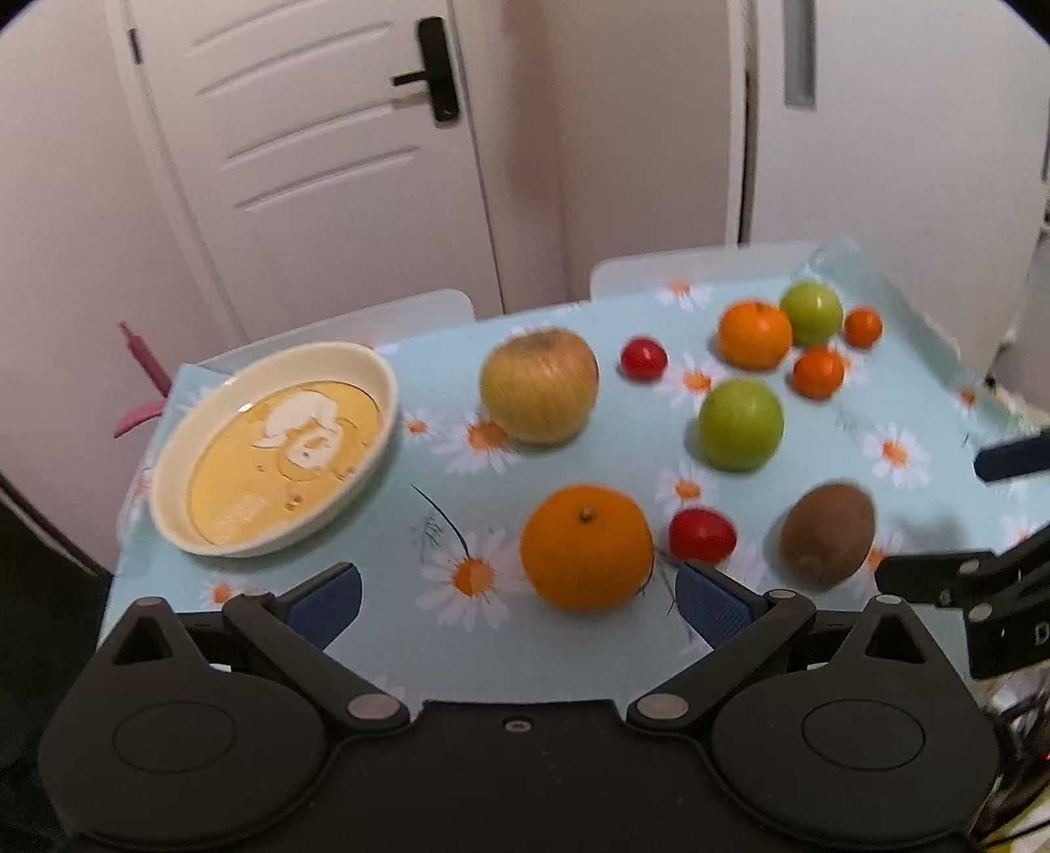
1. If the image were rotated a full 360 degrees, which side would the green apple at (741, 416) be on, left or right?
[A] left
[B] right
[B] right
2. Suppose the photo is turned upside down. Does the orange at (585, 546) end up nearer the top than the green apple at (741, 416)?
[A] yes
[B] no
[A] yes
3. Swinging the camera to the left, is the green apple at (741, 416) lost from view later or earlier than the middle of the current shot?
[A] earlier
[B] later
[A] earlier
